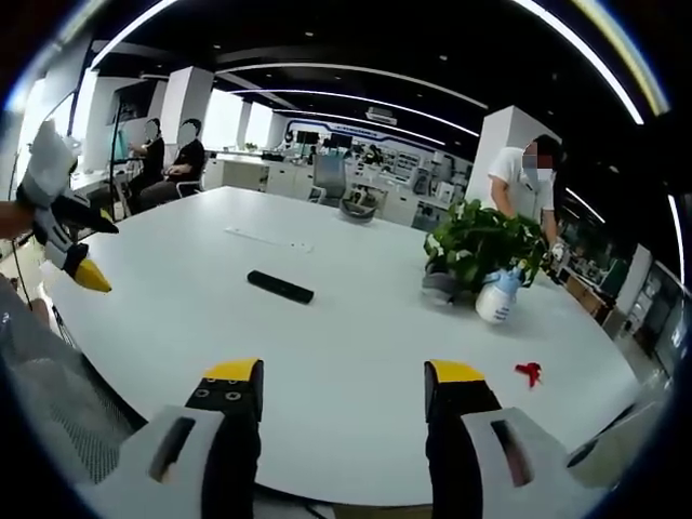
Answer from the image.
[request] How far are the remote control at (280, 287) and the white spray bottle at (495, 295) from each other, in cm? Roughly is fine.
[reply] I get 51 centimeters.
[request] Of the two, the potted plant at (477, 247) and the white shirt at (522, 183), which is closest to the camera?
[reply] Closer: the potted plant
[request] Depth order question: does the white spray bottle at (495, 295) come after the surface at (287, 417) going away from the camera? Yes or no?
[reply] yes
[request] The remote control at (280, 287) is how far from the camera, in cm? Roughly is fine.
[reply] The camera is 47 centimeters from the remote control at (280, 287).
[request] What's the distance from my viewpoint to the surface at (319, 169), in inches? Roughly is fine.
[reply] Looks like 95 inches.
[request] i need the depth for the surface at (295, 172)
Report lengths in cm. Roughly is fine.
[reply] Approximately 270 centimeters.
